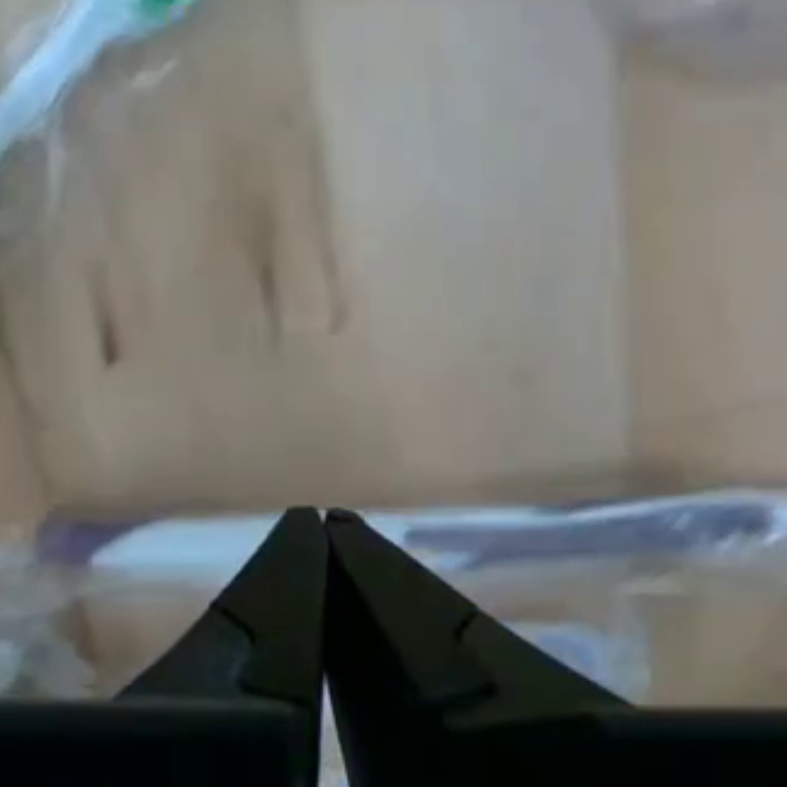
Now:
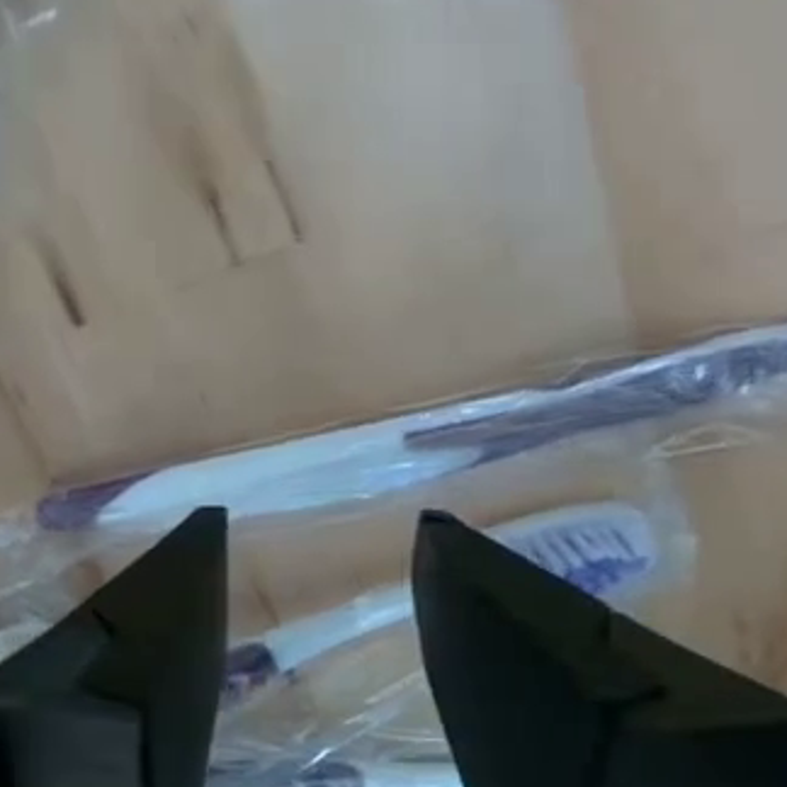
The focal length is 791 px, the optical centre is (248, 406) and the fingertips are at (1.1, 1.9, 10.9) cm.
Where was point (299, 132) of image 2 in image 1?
[365, 230]
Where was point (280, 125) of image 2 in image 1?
[346, 221]
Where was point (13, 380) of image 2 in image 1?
[38, 405]
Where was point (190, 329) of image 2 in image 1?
[219, 388]
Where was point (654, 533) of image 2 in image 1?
[614, 661]
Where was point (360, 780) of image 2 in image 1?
out of view
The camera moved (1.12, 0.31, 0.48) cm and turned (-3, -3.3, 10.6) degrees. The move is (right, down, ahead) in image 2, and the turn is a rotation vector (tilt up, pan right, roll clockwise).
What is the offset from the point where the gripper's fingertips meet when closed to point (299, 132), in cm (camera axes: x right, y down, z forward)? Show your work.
Match in image 1: (365, 230)
Lens distortion: small
Corrected for the turn = (365, 230) rotated by (3, 3.3, -10.6) degrees = (374, 161)
Disparity in x = 374 - 299 = 75 px
Pixels from centre = 374 - 248 = 126 px
Depth = (focal length * move right - pixels from centre * move ahead) / disparity = (791 * 1.12 - 126 * 0.48) / 75 = (885.92 - 60.48) / 75 = 825.44 / 75 = 11.0 cm
Right of the camera = (x - centre x) * depth / focal length = (299 - 248) * 11.0 / 791 = 0.7 cm
Down from the camera = (y - centre y) * depth / focal length = (132 - 406) * 11.0 / 791 = -3.8 cm
From the fingertips = (right, down, depth) - fingertips = (0.7, -3.8, 11.0) - (1.1, 1.9, 10.9) = (-0.4, -5.7, 0.1) cm
Is that point where the fingertips would close? no
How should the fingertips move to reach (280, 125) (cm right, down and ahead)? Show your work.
Match in image 1: (346, 221)
Lens distortion: small
Corrected for the turn = (346, 221) rotated by (3, 3.3, -10.6) degrees = (354, 156)
Disparity in x = 354 - 280 = 74 px
Pixels from centre = 354 - 248 = 106 px
Depth = (focal length * move right - pixels from centre * move ahead) / disparity = (791 * 1.12 - 106 * 0.48) / 74 = (885.92 - 50.88) / 74 = 835.04 / 74 = 11.3 cm
Right of the camera = (x - centre x) * depth / focal length = (280 - 248) * 11.3 / 791 = 0.5 cm
Down from the camera = (y - centre y) * depth / focal length = (125 - 406) * 11.3 / 791 = -4.0 cm
From the fingertips = (right, down, depth) - fingertips = (0.5, -4.0, 11.3) - (1.1, 1.9, 10.9) = (-0.6, -5.9, 0.4) cm
Is that point where the fingertips would close? no
